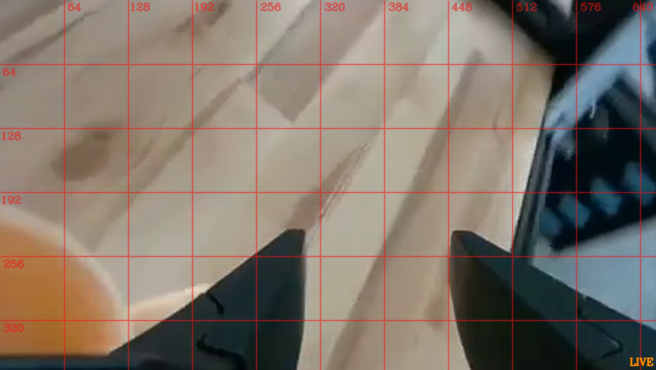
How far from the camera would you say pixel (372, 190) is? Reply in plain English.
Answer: Pixel (372, 190) is at a depth of 13.5 in.
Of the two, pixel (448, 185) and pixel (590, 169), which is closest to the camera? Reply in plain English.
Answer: From the camera's viewpoint, the closer of pixel (448, 185) and pixel (590, 169) is pixel (448, 185).
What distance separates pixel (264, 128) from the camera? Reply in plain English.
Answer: The range from the camera to pixel (264, 128) is 12.3 in.
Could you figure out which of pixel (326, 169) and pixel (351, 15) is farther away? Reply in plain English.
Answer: From the camera's viewpoint, the farther of pixel (326, 169) and pixel (351, 15) is pixel (351, 15).
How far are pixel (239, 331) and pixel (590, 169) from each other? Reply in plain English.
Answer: The distance of pixel (239, 331) from pixel (590, 169) is about 24.3 in.
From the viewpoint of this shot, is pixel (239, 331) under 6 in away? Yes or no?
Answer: Yes.
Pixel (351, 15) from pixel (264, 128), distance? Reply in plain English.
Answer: The segment joining pixel (351, 15) and pixel (264, 128) has a length of 6.0 in.
